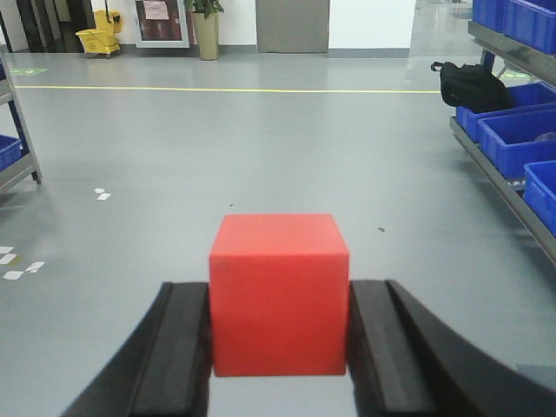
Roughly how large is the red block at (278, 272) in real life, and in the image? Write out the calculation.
True size ≈ 4.4 cm
Opposite edges: (278, 215), (278, 374)
Size in pixels = 374 − 215 = 159 px
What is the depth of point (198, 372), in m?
0.088
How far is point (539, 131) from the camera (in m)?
2.033
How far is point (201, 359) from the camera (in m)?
0.094
